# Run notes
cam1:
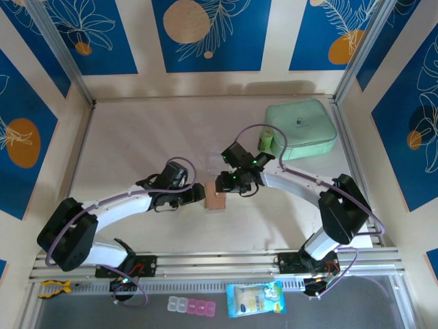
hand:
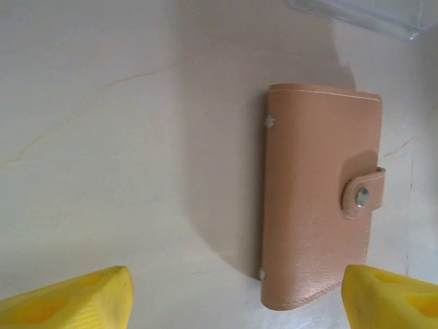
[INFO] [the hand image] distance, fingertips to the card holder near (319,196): 6.0 cm.
